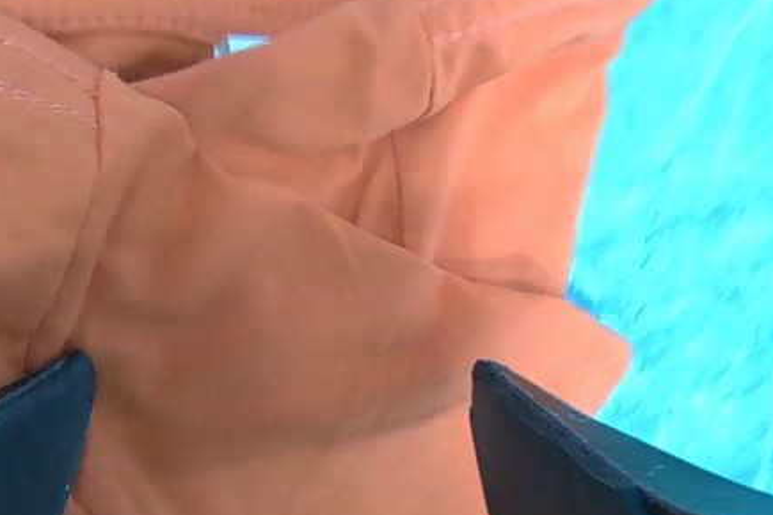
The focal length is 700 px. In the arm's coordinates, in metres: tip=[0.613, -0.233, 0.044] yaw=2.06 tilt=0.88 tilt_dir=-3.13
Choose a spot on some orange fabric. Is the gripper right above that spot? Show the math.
Orange fabric: at (4, 162)
Spot straight below the gripper: (266, 368)
Gap right in the picture: about -0.052 m
Gap up in the picture: about 0.042 m
Picture right, in the arm's axes = (cos(yaw), sin(yaw)) = (cos(2.06), sin(2.06)) = (-0.470, 0.883)
Picture up, in the arm's axes = (-sin(yaw), cos(yaw)) = (-0.883, -0.470)
Move = gap right * picture right + gap up * picture up = -0.052 * (-0.470, 0.883) + 0.042 * (-0.883, -0.470) = (-0.013, -0.066) m
Target = tip + move = (0.613, -0.233) + (-0.013, -0.066) = (0.600, -0.299) m
Length of the move = sqrt((-0.013)^2 + (-0.066)^2) = 0.067 m
Lined up (within 0.02 m)? 0.067 >= 0.02, so no
